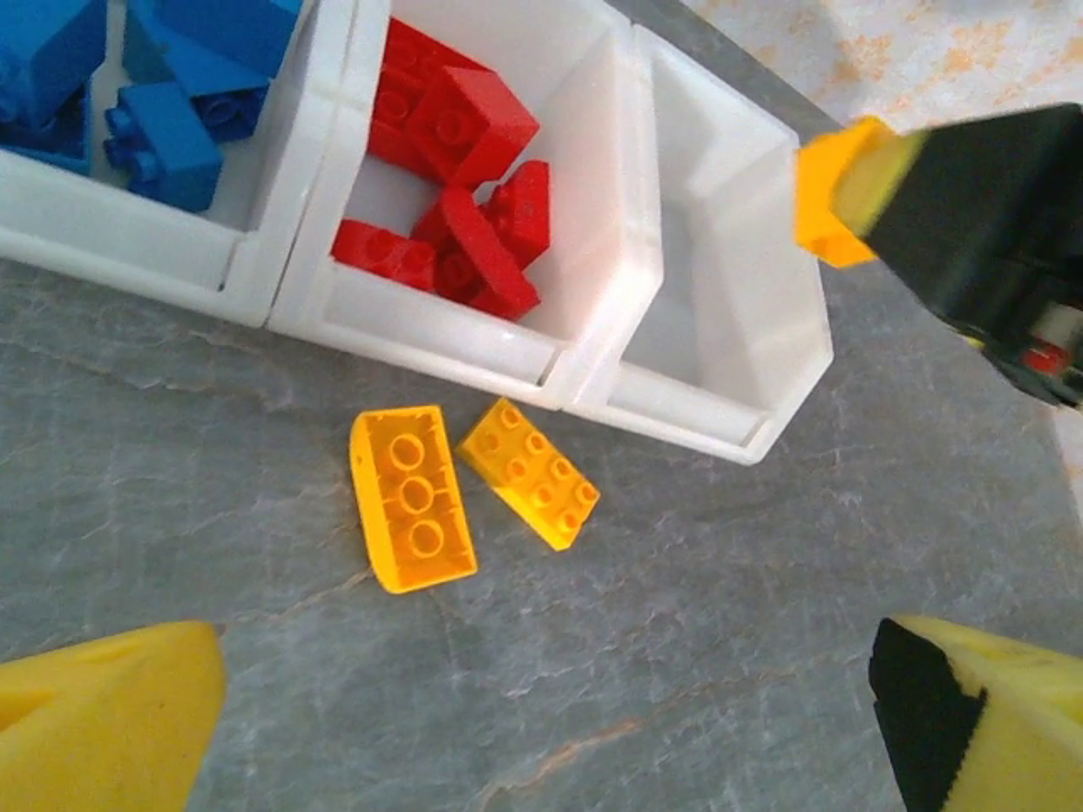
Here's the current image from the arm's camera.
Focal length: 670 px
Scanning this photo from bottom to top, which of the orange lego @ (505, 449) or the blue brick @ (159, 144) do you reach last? the blue brick
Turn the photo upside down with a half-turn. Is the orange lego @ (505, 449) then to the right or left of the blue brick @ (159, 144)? left
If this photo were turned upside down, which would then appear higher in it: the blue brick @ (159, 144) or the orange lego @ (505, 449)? the orange lego
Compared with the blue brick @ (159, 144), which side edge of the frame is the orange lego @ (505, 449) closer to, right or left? right
